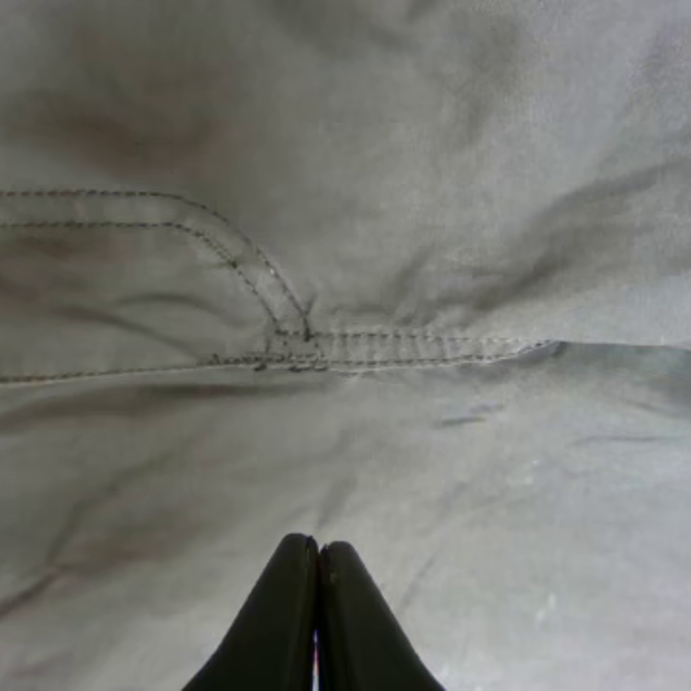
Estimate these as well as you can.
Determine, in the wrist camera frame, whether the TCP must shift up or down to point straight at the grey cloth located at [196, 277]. up
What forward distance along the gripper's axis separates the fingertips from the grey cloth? 7.5 cm
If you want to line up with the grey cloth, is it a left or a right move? left
